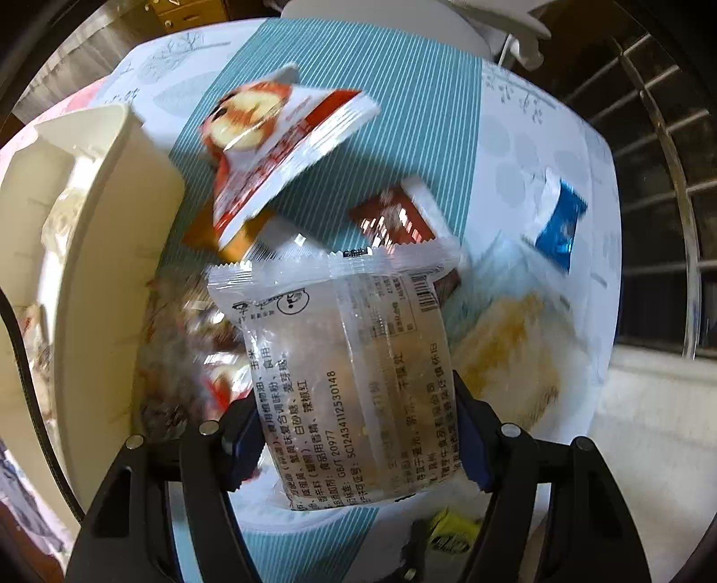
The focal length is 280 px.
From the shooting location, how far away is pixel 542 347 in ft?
0.47

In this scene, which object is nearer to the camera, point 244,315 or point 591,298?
point 244,315

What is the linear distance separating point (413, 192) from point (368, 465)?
147 mm

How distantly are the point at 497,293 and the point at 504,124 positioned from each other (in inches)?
5.83

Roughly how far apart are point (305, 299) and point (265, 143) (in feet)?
0.23

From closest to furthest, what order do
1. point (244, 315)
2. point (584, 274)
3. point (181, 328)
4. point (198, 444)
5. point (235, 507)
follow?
1. point (198, 444)
2. point (244, 315)
3. point (181, 328)
4. point (235, 507)
5. point (584, 274)

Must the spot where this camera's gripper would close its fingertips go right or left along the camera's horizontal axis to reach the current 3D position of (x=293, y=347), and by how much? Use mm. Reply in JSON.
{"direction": "left", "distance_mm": 19}

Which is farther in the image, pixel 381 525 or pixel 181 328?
pixel 381 525

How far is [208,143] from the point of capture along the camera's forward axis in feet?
0.33

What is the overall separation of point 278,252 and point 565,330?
0.22 meters

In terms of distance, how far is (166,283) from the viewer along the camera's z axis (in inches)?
5.76

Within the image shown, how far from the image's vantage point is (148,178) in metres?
0.11

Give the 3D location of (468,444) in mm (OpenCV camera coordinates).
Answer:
(36, 45, 76)

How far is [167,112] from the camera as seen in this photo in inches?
6.02

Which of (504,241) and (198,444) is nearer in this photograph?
(198,444)

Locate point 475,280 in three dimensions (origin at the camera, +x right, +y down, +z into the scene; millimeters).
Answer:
(78, -16, 170)

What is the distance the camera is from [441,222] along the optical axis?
0.15 meters

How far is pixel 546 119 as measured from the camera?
0.580 feet

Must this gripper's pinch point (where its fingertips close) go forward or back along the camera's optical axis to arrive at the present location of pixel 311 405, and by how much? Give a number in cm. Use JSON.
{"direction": "back", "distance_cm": 5.0}

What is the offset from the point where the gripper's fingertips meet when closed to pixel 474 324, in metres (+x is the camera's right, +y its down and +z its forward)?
(0.071, -0.023, 0.024)

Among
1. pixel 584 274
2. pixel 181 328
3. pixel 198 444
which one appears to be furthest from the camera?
pixel 584 274

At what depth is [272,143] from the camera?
0.315 feet

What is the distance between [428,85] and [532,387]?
0.786ft

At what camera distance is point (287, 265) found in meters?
0.09

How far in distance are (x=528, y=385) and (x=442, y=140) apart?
177mm

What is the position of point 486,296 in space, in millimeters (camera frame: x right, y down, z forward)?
(87, -5, 171)

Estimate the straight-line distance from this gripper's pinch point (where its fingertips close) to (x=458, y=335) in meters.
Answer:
0.07
